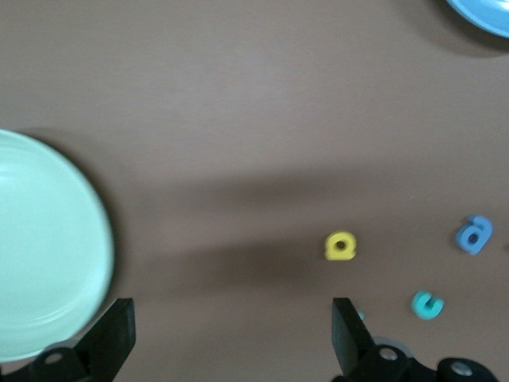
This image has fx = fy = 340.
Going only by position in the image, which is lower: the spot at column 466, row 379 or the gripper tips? the spot at column 466, row 379
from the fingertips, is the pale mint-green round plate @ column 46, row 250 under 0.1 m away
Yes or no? no
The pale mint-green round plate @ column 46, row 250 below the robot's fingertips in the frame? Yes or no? no
